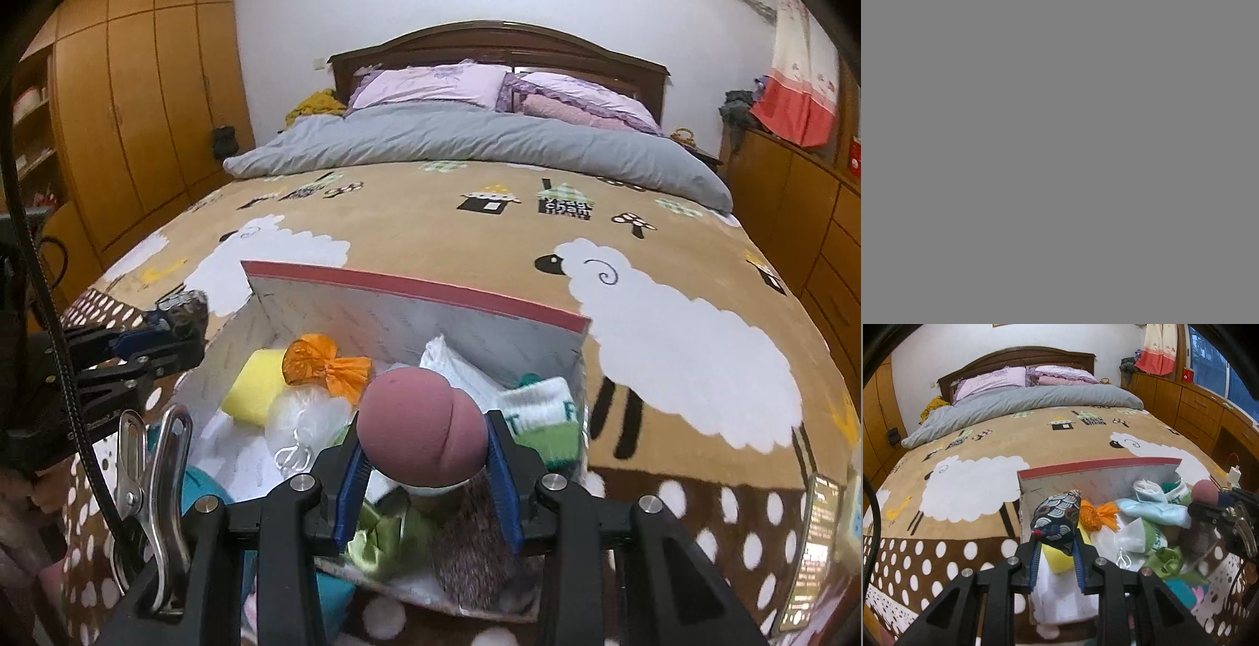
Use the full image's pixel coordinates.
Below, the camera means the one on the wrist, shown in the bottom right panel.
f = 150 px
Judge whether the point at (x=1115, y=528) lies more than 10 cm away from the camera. yes
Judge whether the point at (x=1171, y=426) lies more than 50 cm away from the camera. yes
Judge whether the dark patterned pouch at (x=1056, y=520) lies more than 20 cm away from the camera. no
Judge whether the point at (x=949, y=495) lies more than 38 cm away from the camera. no
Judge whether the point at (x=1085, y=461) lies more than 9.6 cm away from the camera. yes
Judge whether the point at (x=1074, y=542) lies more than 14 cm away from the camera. no
